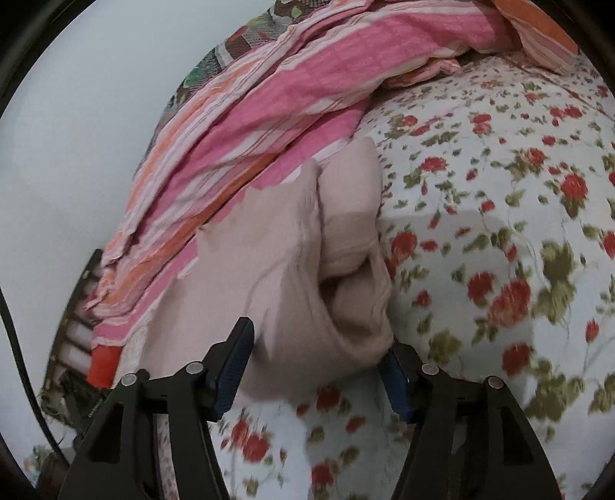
<question>Which of the two, the point at <173, 169> or the point at <315, 199>, is further from the camera?</question>
<answer>the point at <173, 169></answer>
<question>If you stretched a string from the point at <133, 233> straight to the point at <371, 421>, how long would it be?</question>
<answer>23.3 inches</answer>
<question>Which is closer to the camera if you compare the point at <346, 318> and the point at <371, 421>?</question>
<answer>the point at <371, 421></answer>
<question>how far away is the point at <265, 69> from the camera in this shot</question>
<answer>9.5 inches</answer>
<question>The point at <133, 233> or the point at <286, 372>, farther from camera?</question>
<answer>the point at <133, 233></answer>
<question>If I drew a straight line from the point at <346, 318> to the point at <265, 69>, how long would it be?</question>
<answer>12.9 inches</answer>
